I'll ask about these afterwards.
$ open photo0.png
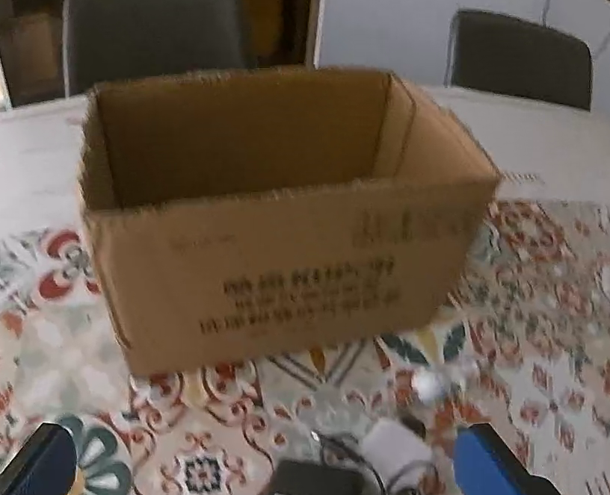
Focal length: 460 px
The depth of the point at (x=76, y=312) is 329 mm.
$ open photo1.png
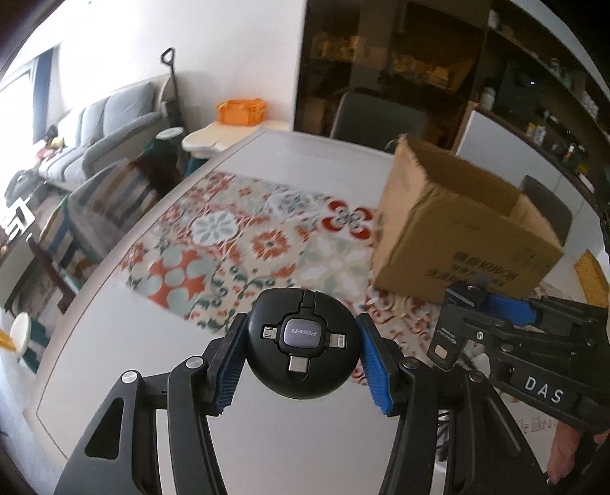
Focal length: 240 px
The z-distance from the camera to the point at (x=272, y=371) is 89 mm.
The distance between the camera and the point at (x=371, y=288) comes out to 278 mm.
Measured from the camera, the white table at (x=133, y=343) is 199 mm away.
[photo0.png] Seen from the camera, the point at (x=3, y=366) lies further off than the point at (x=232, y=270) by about 43 mm.
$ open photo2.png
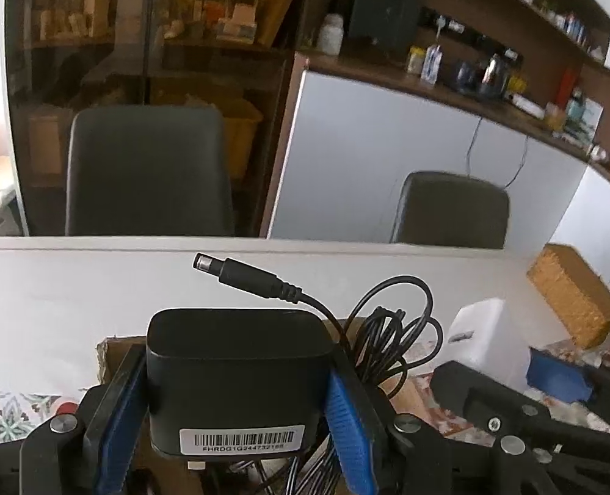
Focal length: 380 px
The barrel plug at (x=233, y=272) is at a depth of 136 mm.
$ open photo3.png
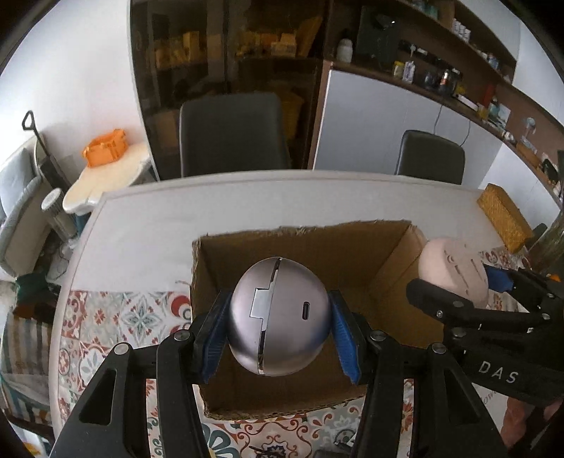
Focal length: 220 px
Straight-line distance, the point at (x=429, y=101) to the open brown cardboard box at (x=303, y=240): 1124 mm.
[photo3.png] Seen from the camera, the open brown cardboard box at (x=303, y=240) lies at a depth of 198 mm.
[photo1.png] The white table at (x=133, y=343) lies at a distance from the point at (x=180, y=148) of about 1421 mm.
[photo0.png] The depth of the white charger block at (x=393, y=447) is 253 mm.
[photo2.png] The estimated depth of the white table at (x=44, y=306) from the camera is 405 mm.
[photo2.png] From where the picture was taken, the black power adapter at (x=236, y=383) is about 94 mm away.
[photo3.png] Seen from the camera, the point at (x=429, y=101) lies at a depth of 718 mm.
